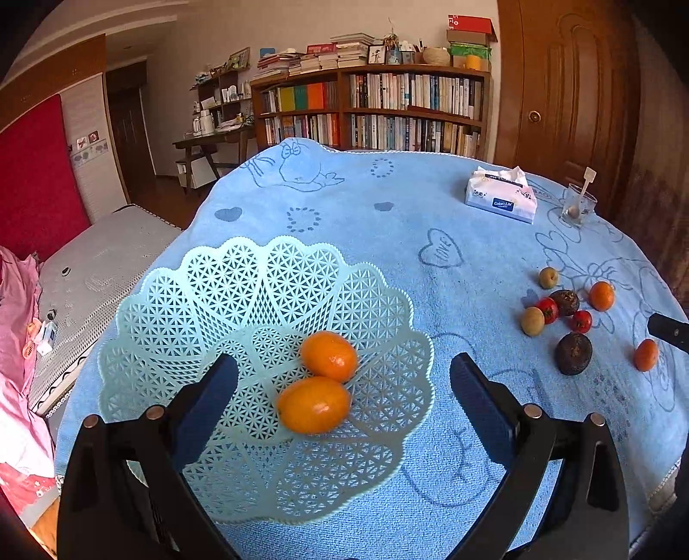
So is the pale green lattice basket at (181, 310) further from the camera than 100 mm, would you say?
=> Yep
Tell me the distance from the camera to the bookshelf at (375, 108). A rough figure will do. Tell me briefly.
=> Around 1254 mm.
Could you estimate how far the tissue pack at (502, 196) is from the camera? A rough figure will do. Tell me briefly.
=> Somewhere near 361 mm.
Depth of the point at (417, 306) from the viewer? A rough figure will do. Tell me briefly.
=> That's 242 mm.
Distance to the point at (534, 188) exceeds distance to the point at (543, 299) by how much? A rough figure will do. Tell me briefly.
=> Around 258 mm deeper.
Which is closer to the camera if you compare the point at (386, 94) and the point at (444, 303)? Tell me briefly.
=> It looks like the point at (444, 303) is nearer.
